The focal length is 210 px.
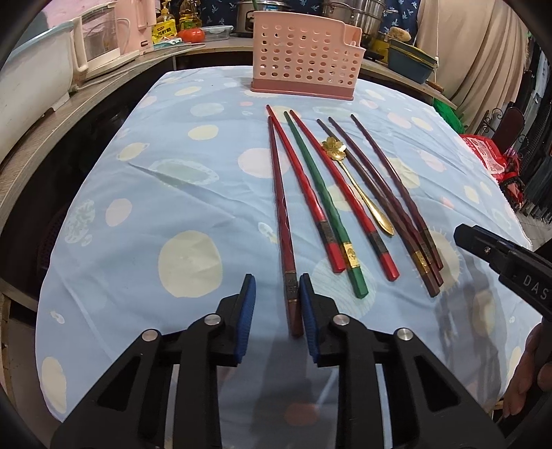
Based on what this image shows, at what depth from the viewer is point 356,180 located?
19.2cm

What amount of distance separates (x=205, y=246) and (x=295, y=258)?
6.1cm

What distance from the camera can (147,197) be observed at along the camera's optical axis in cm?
15.8

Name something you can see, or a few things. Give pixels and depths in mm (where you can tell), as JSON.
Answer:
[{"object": "tabletop", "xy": [138, 214], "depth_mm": 148}, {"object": "pink kettle", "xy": [144, 23]}, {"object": "gold flower-bowled spoon", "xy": [358, 186], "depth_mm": 186}, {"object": "red chopstick", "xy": [304, 186], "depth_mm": 175}, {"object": "green chopstick", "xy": [323, 196], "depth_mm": 172}, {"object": "pink perforated utensil caddy", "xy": [305, 57], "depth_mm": 255}]

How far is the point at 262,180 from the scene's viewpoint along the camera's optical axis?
0.584ft

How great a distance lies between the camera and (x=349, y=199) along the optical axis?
0.173 m

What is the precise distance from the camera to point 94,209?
0.146 meters

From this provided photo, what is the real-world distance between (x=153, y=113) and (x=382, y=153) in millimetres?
326

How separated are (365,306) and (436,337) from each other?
0.069 metres

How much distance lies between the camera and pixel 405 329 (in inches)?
2.53

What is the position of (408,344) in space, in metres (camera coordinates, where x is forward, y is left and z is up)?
(0.056, -0.048, -0.043)

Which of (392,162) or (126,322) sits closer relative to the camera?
(126,322)

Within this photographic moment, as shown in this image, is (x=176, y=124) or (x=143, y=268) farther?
(x=176, y=124)

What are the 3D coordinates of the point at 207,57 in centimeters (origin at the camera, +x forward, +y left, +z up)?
(53.0, 23.5, 56.7)

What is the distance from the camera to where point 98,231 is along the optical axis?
13.5cm

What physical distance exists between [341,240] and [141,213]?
0.157 metres

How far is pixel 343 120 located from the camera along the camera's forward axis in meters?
0.260

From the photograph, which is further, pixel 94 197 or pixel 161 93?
pixel 161 93
